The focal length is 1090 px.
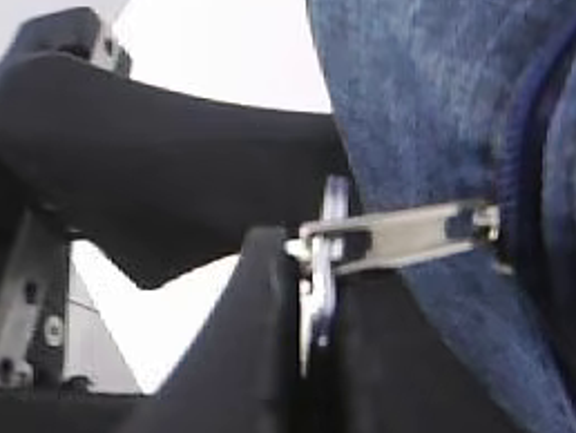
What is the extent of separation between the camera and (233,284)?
0.106m

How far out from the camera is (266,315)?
3.89 inches

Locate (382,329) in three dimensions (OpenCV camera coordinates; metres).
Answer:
(0.008, 0.010, 0.097)

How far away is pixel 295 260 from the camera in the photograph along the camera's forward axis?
0.111 m

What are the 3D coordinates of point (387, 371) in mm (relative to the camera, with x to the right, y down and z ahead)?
(8, 12, 90)

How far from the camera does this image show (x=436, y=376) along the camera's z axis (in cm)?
9.0

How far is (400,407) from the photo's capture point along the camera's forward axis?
0.085m

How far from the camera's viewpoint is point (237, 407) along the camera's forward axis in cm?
8.6

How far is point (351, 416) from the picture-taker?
0.086 m

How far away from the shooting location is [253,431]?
82mm

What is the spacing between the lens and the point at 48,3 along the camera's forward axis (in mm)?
1300
